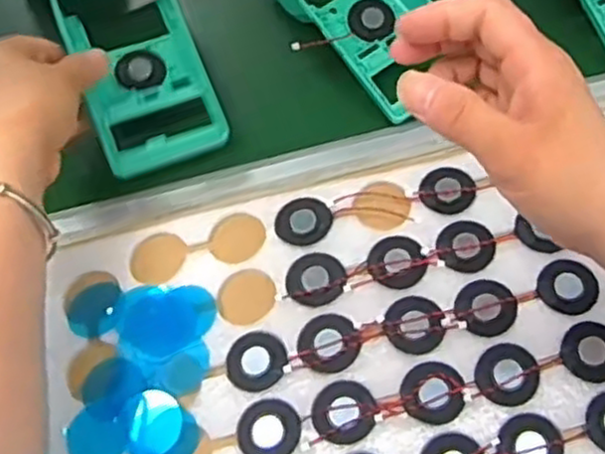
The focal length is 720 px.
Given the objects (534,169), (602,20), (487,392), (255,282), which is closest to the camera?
(534,169)

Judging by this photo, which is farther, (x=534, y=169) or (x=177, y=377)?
(x=177, y=377)

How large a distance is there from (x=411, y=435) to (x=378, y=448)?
18mm

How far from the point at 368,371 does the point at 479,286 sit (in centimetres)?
8.0

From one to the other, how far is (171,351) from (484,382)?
17.7 centimetres

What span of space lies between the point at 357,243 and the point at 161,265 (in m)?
0.12

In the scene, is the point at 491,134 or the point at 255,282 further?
the point at 255,282

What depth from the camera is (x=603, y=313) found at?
0.38 metres

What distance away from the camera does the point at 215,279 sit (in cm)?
43.3

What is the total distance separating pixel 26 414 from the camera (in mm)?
337

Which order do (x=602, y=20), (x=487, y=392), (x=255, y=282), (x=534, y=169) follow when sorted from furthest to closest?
1. (x=602, y=20)
2. (x=255, y=282)
3. (x=487, y=392)
4. (x=534, y=169)

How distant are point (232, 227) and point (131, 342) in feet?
0.29

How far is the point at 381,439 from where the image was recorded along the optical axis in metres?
0.37

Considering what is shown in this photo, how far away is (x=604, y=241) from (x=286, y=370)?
0.628ft

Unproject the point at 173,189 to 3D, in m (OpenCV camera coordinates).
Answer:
(-0.090, -0.027, 0.533)

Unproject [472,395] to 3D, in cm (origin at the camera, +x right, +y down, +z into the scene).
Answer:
(9.2, 9.1, 37.6)

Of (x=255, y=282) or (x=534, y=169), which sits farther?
(x=255, y=282)

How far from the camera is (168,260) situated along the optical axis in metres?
0.45

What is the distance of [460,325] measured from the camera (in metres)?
0.39

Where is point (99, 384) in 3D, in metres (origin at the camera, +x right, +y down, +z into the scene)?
(-0.112, 0.089, 0.418)

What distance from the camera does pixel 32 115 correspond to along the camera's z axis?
0.41 metres

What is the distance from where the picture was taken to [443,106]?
0.959ft

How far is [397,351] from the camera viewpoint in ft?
1.29
